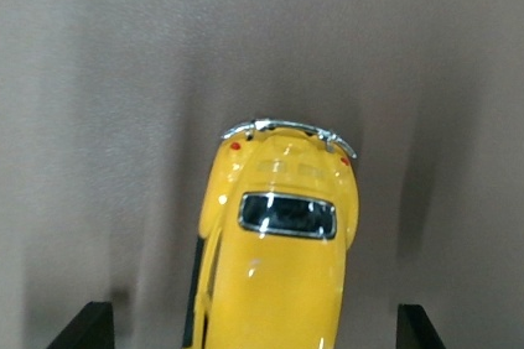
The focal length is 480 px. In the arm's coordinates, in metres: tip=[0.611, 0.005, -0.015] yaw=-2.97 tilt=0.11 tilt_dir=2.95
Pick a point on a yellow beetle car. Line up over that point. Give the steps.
Yellow beetle car: pixel (273, 290)
Spot straight below the gripper: (257, 314)
Gap right in the image ≈ 0.003 m
Gap up in the image ≈ 0.029 m
Image right, in the arm's axes = (cos(yaw), sin(yaw)) = (cos(-2.97), sin(-2.97)) = (-0.985, -0.171)
Image up, in the arm's axes = (-sin(yaw), cos(yaw)) = (0.171, -0.985)
Move = gap right × image right + gap up × image up = 0.003 × (-0.985, -0.171) + 0.029 × (0.171, -0.985) = (0.002, -0.029) m
Target = tip + move = (0.611, 0.005) + (0.002, -0.029) = (0.613, -0.024) m
Length of the move = √(0.002² + (-0.029)²) = 0.029 m
Lined up before moving (within 0.02 m)? 0.029 ≥ 0.02, so no
